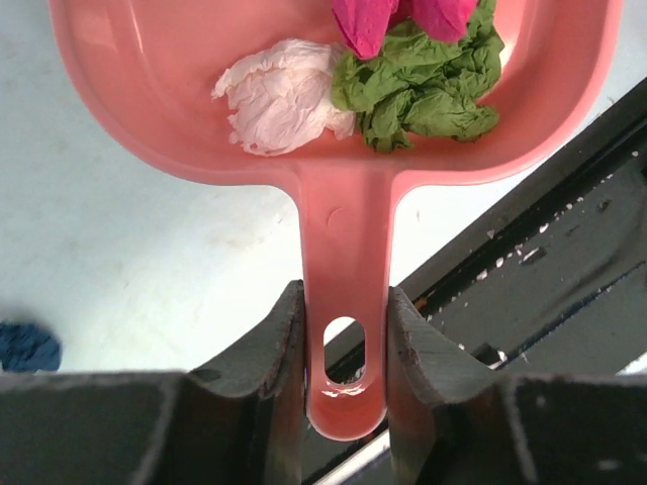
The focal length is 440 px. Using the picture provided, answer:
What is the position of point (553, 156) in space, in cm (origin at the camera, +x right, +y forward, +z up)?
(13.5, 24.4, 5.1)

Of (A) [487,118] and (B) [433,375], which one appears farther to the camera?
(A) [487,118]

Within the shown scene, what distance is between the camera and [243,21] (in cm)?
12.9

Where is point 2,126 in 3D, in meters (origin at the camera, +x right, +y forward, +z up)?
(-0.173, 0.248, 0.063)

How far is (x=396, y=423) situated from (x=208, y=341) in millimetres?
208

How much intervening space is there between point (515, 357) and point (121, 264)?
0.25m

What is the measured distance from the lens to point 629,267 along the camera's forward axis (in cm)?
25.6

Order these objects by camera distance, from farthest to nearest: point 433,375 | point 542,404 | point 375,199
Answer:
point 375,199 > point 433,375 > point 542,404

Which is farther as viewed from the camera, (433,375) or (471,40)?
(471,40)

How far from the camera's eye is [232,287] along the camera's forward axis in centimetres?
27.0

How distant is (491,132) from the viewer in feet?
0.42

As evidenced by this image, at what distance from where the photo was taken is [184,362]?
284 millimetres

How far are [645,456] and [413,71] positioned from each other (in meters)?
0.11

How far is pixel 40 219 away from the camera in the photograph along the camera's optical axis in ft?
0.86

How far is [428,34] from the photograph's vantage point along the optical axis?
0.340 feet

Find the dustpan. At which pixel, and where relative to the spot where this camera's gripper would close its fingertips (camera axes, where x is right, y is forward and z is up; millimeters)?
[160, 91], offset (-58, -18, 63)

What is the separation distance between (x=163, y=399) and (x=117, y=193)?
246 mm

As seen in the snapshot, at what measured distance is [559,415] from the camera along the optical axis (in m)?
0.03
